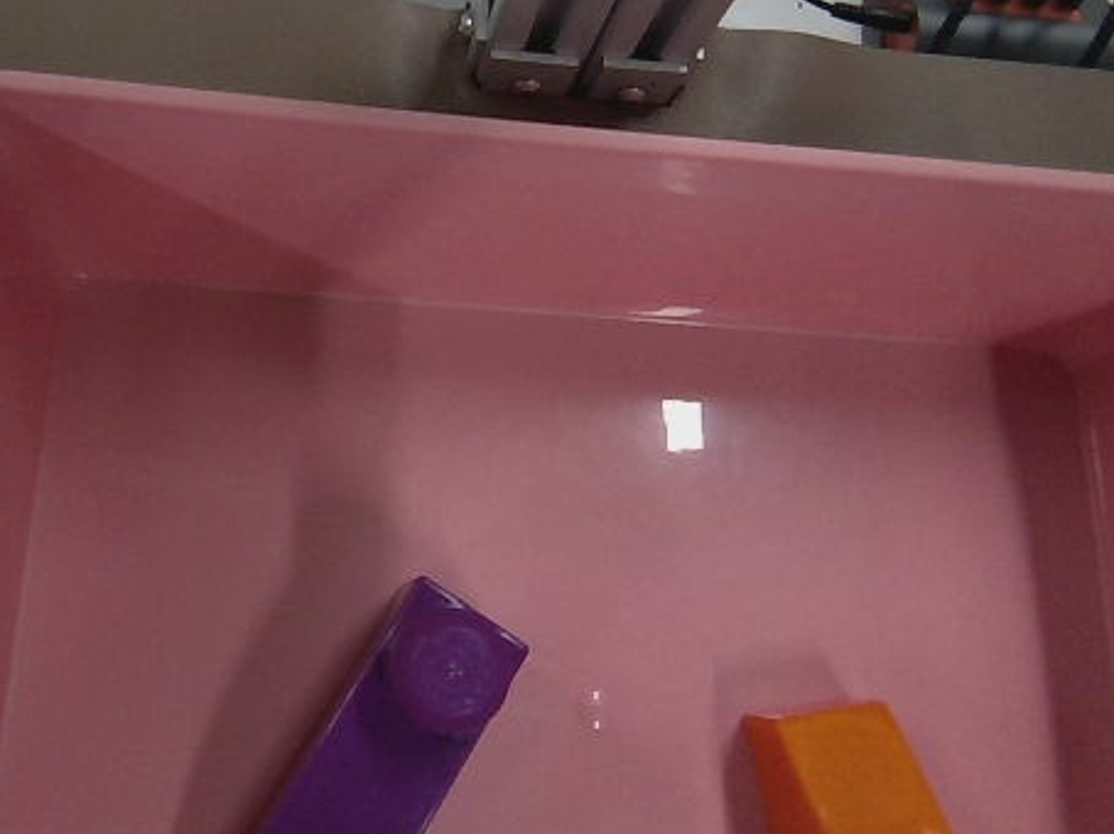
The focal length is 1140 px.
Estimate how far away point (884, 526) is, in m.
0.33
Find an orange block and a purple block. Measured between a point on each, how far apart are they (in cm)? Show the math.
Orange block: at (847, 793), depth ≈ 27.4 cm
Purple block: at (361, 798), depth ≈ 25.8 cm
Offset in the image plane ≈ 11.6 cm
Depth offset = 27.4 - 25.8 = 1.6 cm
Straight-line distance = √(offset in the image plane² + depth offset²) = √(11.6² + 1.6²) = 11.7 cm
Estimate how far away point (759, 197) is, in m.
0.27
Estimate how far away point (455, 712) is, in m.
0.25
